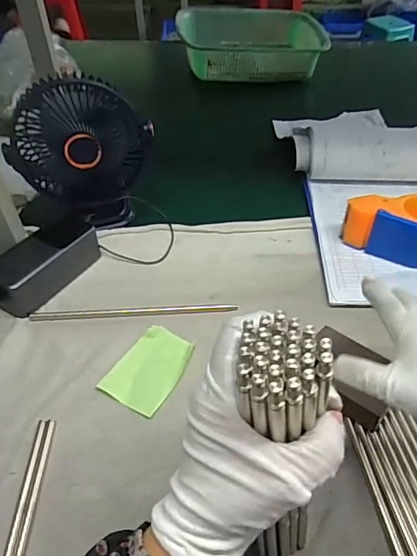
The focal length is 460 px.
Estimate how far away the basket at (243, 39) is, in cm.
96.3
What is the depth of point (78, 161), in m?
0.531
